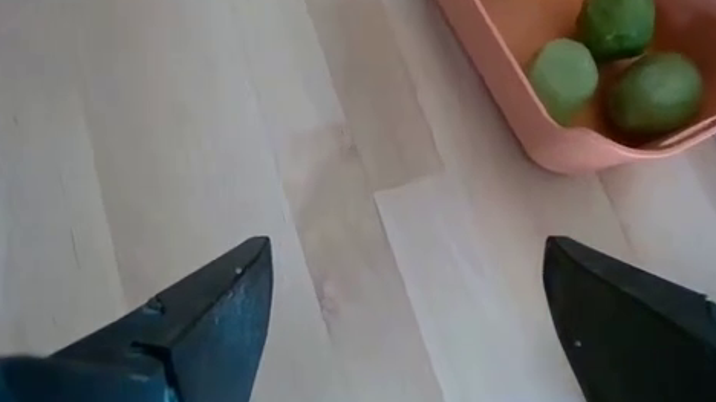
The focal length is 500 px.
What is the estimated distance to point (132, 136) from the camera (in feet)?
0.886

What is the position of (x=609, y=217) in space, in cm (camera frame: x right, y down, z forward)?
(15.2, 1.0, 29.7)

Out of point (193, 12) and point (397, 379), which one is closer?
point (397, 379)

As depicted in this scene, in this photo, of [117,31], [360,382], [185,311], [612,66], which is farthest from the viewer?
[612,66]

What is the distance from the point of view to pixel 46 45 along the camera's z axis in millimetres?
276

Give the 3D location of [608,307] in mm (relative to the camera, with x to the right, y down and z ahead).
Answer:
(42, 18, 84)

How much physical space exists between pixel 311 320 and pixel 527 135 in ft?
0.517

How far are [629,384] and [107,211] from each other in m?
0.251

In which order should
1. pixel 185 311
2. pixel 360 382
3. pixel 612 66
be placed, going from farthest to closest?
1. pixel 612 66
2. pixel 360 382
3. pixel 185 311

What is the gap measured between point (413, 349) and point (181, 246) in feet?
0.435

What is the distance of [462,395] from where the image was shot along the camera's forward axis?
0.857ft

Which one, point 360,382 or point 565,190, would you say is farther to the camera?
point 565,190

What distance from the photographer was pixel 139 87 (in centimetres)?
27.8

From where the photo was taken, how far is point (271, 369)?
0.252 metres

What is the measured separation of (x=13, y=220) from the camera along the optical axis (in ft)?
0.824

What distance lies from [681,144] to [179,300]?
0.234 meters

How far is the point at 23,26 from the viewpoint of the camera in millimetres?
277

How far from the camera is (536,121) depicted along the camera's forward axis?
0.262 m

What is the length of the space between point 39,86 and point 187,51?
0.082 m

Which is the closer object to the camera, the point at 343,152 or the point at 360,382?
the point at 360,382

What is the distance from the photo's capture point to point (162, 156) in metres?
0.270

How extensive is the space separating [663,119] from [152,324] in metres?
0.295

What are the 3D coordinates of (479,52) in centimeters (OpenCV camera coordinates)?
(7.2, -8.8, 28.8)
